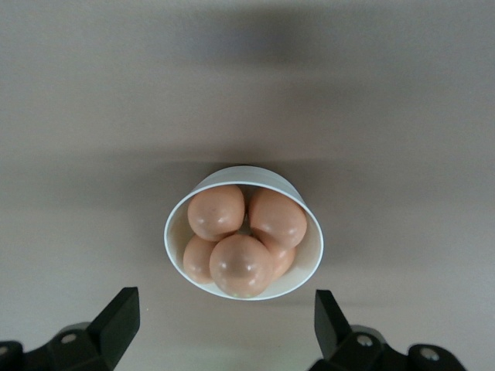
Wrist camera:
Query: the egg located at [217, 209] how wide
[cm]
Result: 4.1 cm.
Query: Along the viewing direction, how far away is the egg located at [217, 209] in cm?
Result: 20.5 cm.
